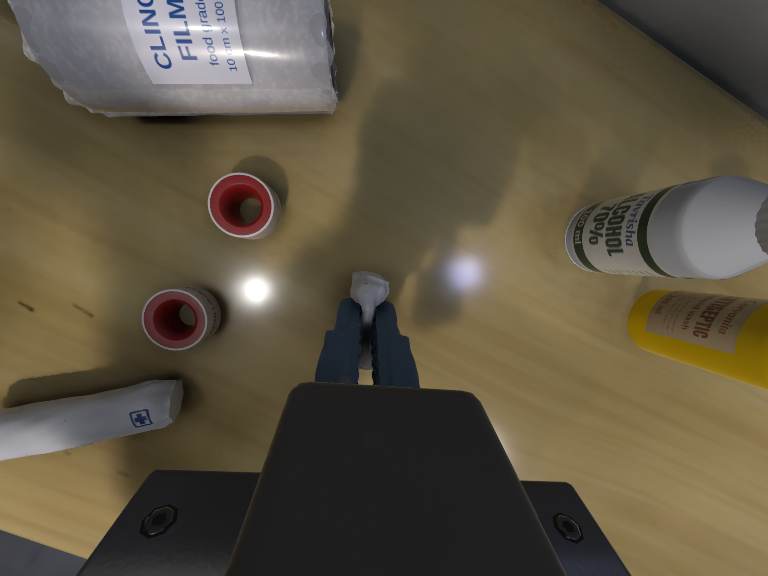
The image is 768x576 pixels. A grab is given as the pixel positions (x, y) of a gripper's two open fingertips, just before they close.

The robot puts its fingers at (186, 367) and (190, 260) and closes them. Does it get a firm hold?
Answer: Yes

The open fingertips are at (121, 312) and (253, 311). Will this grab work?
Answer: Yes

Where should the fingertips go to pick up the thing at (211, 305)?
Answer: [[169, 269], [208, 359]]

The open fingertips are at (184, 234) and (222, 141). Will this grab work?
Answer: No

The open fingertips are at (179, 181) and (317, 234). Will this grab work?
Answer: Yes

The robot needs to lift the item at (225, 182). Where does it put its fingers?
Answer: [[231, 254], [269, 163]]

